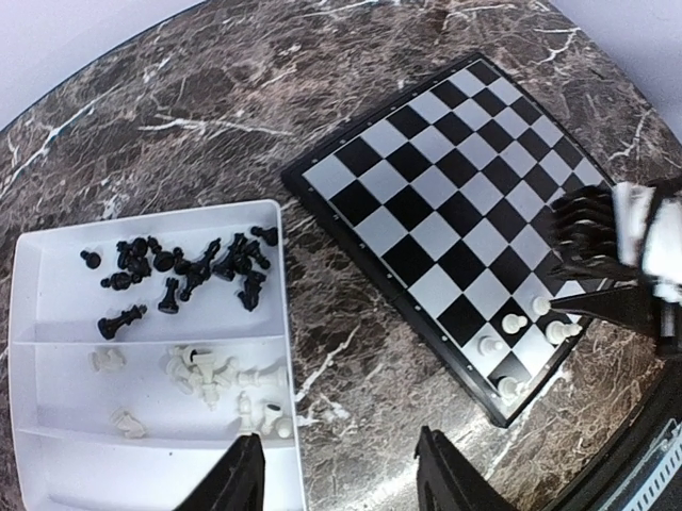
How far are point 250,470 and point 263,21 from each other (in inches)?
18.27

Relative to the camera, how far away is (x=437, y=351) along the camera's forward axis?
26.6 cm

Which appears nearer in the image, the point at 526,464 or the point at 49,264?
the point at 526,464

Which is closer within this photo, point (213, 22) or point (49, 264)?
point (49, 264)

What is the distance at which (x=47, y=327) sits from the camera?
273 millimetres

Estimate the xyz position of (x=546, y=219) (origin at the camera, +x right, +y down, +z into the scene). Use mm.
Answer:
(197, -34, 296)

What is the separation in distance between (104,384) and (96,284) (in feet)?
0.297

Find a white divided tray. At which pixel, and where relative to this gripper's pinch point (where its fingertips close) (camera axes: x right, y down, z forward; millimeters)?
(53, 384), offset (-262, 65, 166)

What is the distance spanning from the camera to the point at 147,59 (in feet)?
1.203

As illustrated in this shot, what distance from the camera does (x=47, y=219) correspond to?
307 millimetres

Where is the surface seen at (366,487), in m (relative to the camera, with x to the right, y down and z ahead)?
(0.027, 0.181, 0.248)

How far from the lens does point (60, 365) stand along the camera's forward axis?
264 millimetres

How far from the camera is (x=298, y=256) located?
30.0 cm

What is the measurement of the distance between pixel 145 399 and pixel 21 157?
34.2 centimetres

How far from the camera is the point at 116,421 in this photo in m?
0.252

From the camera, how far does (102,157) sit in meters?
0.326

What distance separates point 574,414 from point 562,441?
27mm
